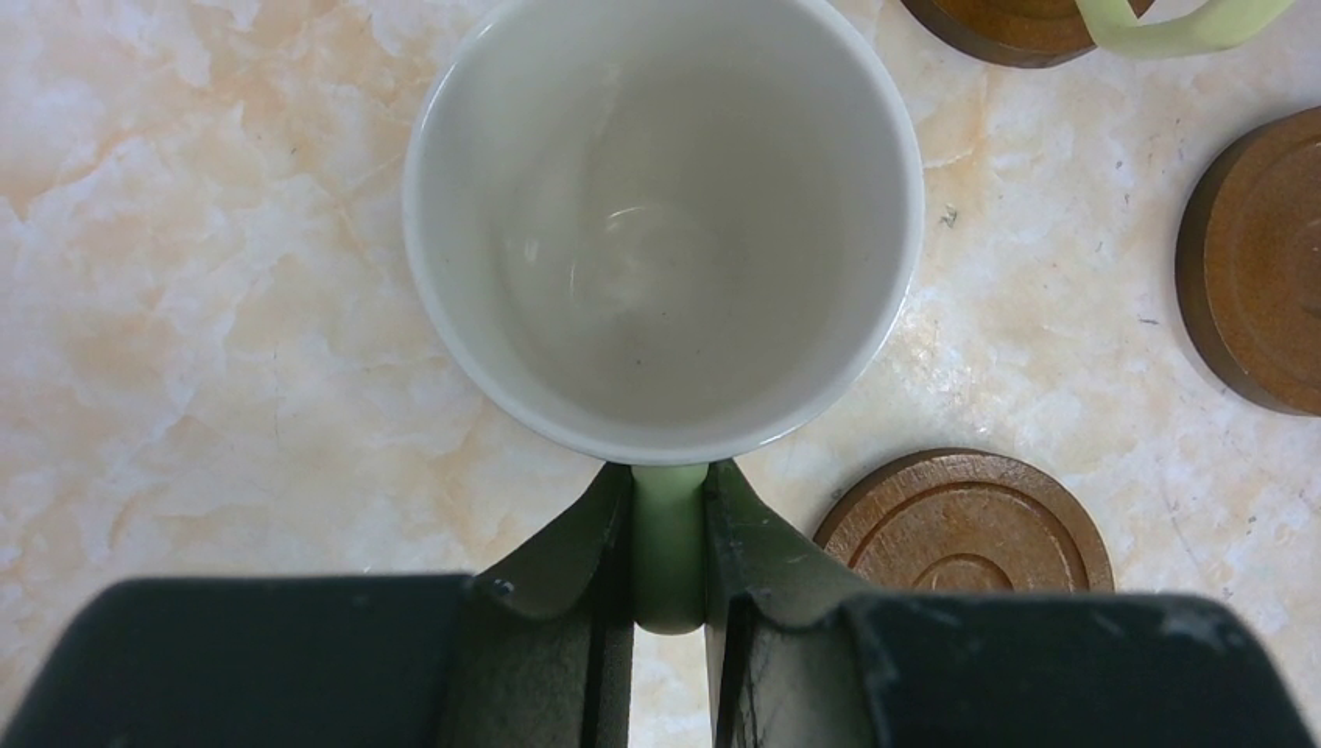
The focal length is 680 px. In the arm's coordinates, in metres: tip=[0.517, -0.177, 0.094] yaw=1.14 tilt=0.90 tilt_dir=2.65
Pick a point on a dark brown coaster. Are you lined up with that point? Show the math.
Dark brown coaster: at (955, 521)
Where the gripper would land if it went straight down: (671, 461)
Gap right in the image ≈ 0.100 m
Gap up in the image ≈ -0.027 m
Image right, in the arm's axes = (cos(yaw), sin(yaw)) = (cos(1.14), sin(1.14)) = (0.418, 0.909)
Image up, in the arm's axes = (-sin(yaw), cos(yaw)) = (-0.909, 0.418)
Move = gap right × image right + gap up × image up = 0.100 × (0.418, 0.909) + (-0.027) × (-0.909, 0.418) = (0.066, 0.080) m
Goal = tip + move = (0.517, -0.177) + (0.066, 0.080) = (0.583, -0.097) m
Length of the move = √(0.066² + 0.080²) = 0.104 m
Lined up (within 0.02 m)? 0.104 ≥ 0.02, so no
